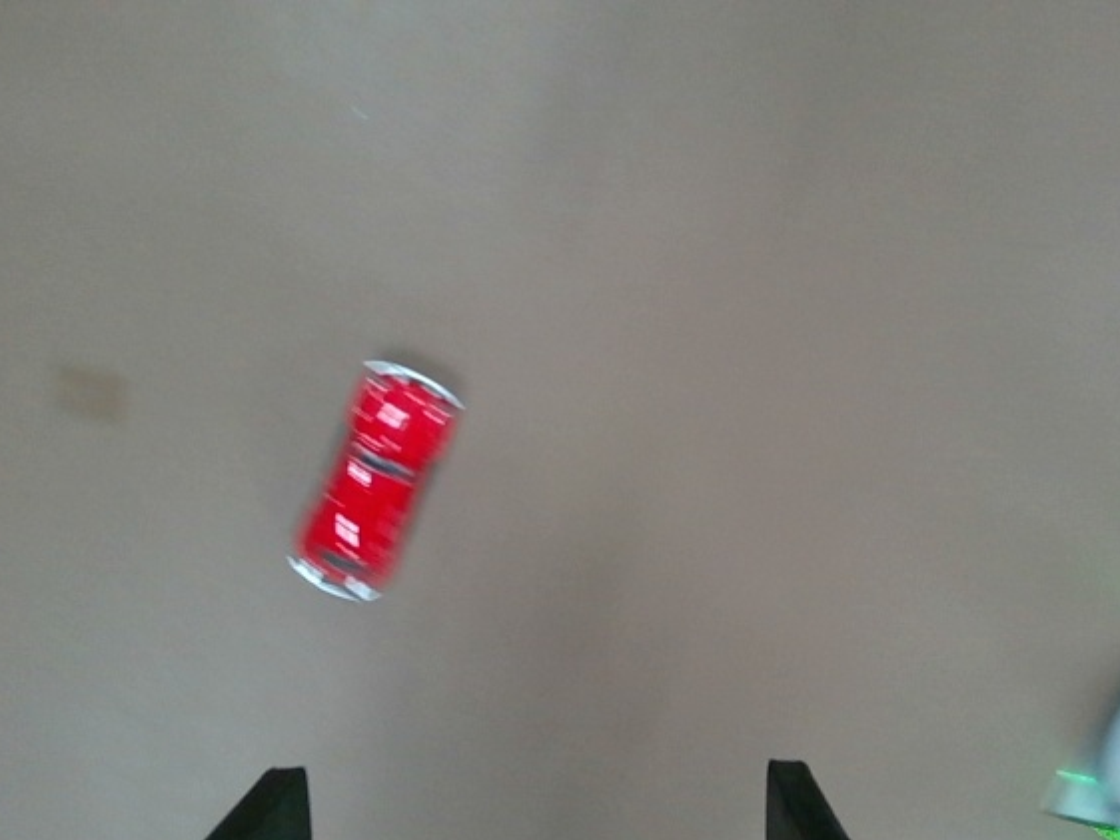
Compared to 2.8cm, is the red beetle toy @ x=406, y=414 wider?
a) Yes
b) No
a
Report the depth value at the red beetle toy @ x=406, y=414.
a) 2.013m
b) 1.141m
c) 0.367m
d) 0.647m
c
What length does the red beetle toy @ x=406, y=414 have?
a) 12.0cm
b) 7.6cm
a
